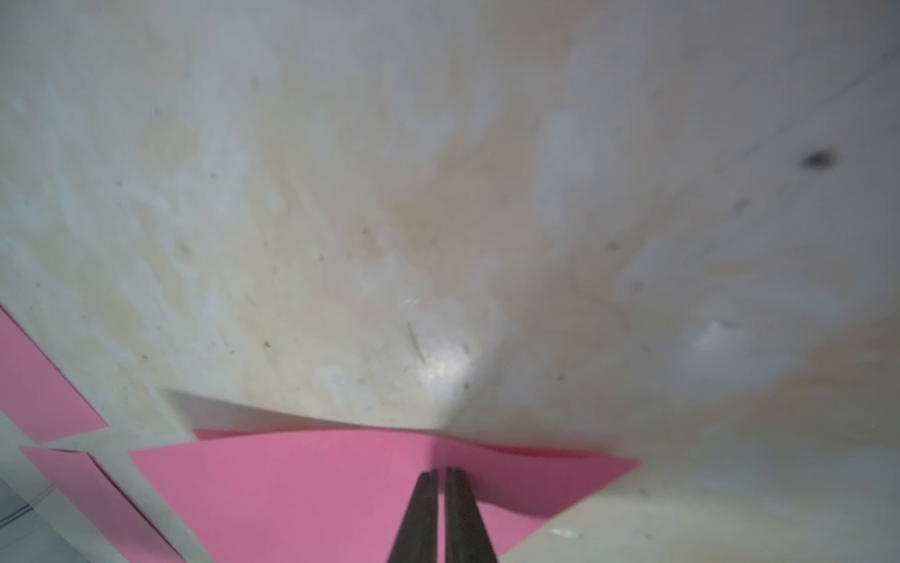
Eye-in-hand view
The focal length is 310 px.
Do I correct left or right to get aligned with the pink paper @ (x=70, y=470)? My answer: left.
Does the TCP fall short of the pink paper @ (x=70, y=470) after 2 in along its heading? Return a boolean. True
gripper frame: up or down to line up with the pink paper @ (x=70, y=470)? It's down in the gripper's frame.
